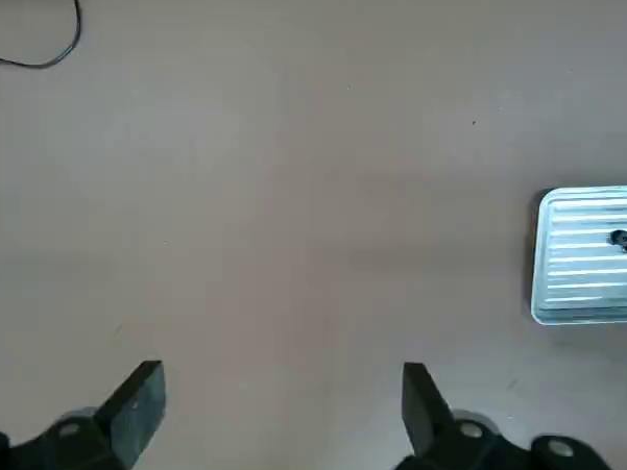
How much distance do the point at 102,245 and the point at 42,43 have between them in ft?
0.887

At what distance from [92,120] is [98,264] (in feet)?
0.649

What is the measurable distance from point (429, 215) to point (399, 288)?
113 millimetres

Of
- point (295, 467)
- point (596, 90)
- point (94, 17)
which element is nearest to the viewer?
point (94, 17)

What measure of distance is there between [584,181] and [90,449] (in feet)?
2.125

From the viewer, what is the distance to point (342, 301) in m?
0.587

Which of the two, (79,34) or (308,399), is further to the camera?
(308,399)

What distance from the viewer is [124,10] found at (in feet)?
1.652

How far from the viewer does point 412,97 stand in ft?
1.748

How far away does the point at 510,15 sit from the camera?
20.29 inches

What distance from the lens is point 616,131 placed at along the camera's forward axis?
548 millimetres

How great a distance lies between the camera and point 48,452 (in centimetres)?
8.7

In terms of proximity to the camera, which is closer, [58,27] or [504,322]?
[58,27]

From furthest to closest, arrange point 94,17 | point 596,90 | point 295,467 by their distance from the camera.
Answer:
1. point 295,467
2. point 596,90
3. point 94,17

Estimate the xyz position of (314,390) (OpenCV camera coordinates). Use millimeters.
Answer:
(2, 237, 615)

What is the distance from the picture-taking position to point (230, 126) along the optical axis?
0.535 meters

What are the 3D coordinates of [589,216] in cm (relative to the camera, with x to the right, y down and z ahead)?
(38.7, -2.6, 56.7)

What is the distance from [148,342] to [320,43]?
1.587ft

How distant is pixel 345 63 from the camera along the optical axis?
0.522 m

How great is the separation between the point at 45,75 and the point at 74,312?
32.7cm

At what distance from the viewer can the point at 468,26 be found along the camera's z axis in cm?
51.7

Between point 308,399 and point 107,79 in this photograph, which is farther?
point 308,399

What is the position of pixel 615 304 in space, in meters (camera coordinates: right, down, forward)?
(0.442, 0.103, 0.594)
